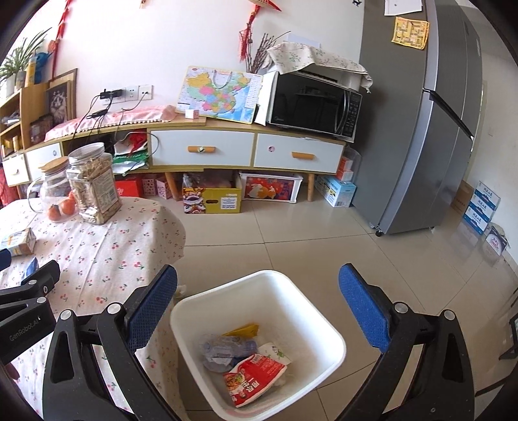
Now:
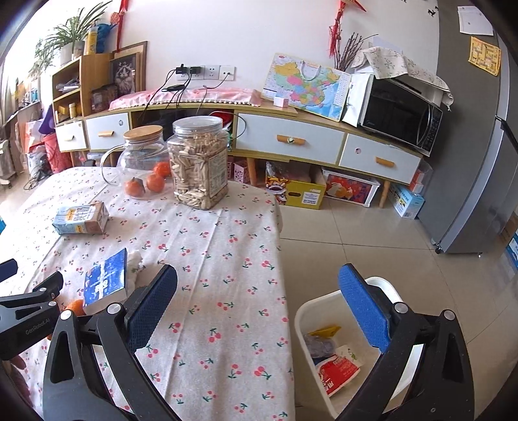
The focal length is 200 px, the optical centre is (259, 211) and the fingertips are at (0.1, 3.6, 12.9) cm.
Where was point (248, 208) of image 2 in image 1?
[134, 218]
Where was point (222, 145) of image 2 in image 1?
[106, 166]
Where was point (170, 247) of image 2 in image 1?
[72, 258]
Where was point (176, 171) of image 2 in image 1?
[75, 194]
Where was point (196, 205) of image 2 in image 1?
[94, 221]
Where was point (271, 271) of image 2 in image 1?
[141, 270]
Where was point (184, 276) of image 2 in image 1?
[78, 278]
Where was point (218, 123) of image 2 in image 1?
[100, 148]
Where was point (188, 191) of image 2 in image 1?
[86, 210]
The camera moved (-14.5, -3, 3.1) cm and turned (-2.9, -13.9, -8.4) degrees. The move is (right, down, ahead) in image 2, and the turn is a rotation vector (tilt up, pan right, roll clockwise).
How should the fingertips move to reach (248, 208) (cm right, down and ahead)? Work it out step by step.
In image 1: (134, 218)
Lens distortion: too large to triangulate
Depth by eye: about 37.5 cm
Right of the camera: about -1.9 cm
Down from the camera: about -0.5 cm
From the fingertips = (right, down, depth) - fingertips = (-1.9, -0.5, 37.5) - (0.1, 3.6, 12.9) = (-2.0, -4.1, 24.6) cm
Would the fingertips close on that exact spot? no
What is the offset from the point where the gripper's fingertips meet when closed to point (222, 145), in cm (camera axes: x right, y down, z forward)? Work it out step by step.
In image 1: (106, 166)
Lens distortion: too large to triangulate
Depth by eye: about 33.1 cm
Right of the camera: about -6.3 cm
Down from the camera: about -11.4 cm
From the fingertips = (right, down, depth) - fingertips = (-6.3, -11.4, 33.1) - (0.1, 3.6, 12.9) = (-6.4, -15.0, 20.2) cm
Would the fingertips close on that exact spot? no
